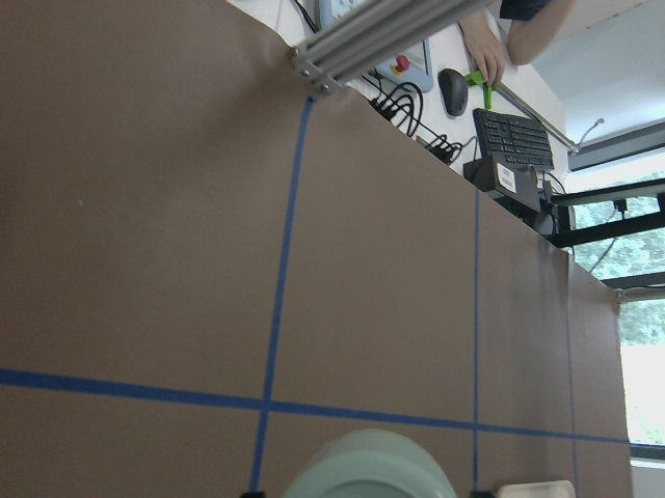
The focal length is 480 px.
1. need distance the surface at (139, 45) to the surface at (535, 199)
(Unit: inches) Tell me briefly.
Best guess: 38.0 in.
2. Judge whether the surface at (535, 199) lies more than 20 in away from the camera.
Yep.
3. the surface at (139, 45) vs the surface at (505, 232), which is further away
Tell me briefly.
The surface at (505, 232) is the farther one.
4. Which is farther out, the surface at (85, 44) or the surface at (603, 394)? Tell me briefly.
The farther one is the surface at (603, 394).
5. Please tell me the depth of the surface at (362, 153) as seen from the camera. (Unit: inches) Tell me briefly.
Its depth is about 24.5 in.
